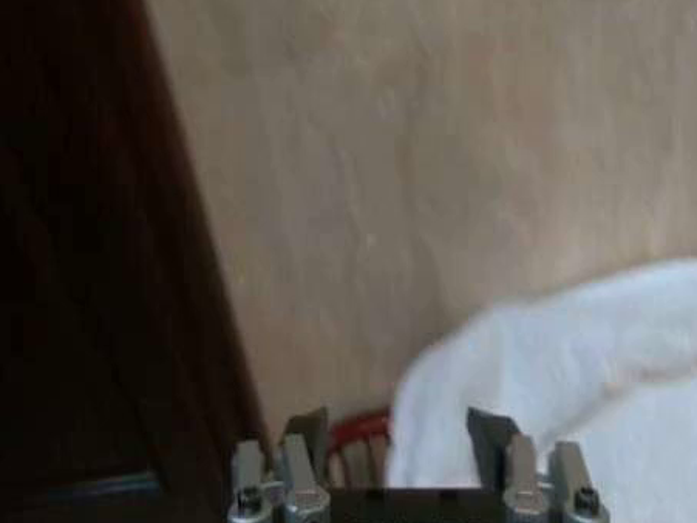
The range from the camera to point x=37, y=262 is 0.49 meters.
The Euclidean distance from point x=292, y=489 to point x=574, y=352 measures 0.23 meters.
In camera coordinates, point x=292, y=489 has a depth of 0.14 meters.
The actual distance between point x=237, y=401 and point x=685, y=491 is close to 0.31 meters.
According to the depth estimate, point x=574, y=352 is 0.31 meters from the camera.
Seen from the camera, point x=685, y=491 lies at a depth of 0.25 meters.
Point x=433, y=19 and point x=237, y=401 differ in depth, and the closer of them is point x=433, y=19.
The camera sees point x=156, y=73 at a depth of 0.32 meters.
